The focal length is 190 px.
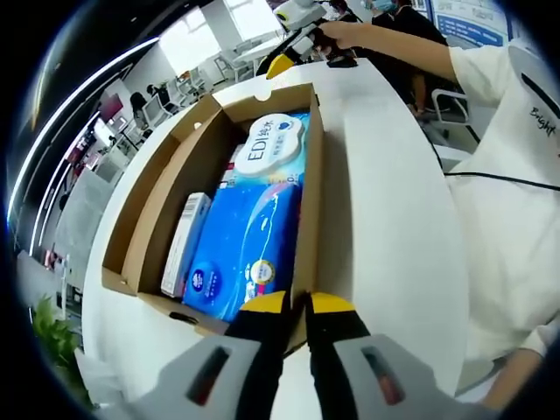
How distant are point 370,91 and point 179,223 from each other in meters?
0.45

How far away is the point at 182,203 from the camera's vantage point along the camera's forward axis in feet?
0.62

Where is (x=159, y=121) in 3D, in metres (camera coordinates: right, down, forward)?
(-2.048, -1.399, 2.002)

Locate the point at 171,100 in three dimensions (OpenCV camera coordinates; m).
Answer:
(-2.058, -1.888, 2.147)

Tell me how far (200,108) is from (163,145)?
11.7cm

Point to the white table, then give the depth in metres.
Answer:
(385, 218), 0.186 metres

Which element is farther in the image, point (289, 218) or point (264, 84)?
point (264, 84)

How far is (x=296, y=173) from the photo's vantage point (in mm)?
181

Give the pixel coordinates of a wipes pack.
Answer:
(271,149)

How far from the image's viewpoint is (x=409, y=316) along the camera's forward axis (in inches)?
5.09

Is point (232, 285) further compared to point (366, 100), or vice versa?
point (366, 100)

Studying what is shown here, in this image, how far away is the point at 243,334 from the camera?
0.07 meters

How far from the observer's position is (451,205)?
16.5 centimetres

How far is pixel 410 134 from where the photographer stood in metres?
0.24

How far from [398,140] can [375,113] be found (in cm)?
8.6

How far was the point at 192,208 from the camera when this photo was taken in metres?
0.18

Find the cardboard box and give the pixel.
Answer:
(308, 209)

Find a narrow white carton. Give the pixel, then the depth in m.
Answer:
(185, 241), 0.161 m

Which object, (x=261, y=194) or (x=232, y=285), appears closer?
(x=232, y=285)

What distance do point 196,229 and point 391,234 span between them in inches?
8.10

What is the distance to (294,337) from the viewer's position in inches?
3.57

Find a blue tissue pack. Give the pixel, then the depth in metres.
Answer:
(245, 241), 0.149 metres
